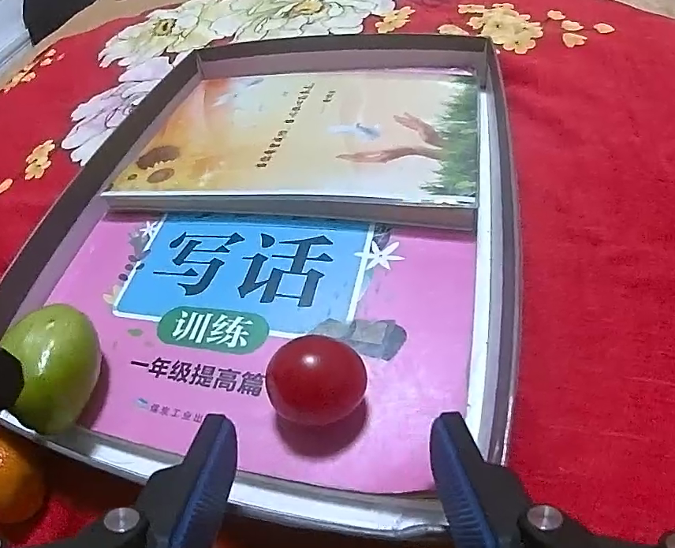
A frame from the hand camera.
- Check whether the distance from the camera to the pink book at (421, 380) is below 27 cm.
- Yes.
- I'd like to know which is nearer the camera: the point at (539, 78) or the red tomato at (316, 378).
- The red tomato at (316, 378).
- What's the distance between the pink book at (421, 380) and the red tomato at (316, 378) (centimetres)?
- 4.3 cm.
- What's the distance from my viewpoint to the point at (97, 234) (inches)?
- 10.0 in.
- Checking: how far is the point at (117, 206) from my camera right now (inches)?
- 10.2 in.
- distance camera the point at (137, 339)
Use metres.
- 0.200 m.
